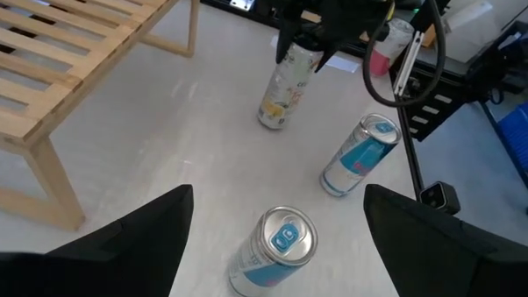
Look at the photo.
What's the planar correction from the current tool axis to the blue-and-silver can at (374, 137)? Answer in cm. right 13.9 cm / down 5.1 cm
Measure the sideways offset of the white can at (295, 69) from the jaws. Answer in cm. right 5.1 cm
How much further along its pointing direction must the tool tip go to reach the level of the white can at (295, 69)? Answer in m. approximately 0.307 m
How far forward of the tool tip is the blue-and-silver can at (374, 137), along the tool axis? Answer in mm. approximately 226 mm
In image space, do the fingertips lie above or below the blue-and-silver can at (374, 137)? below
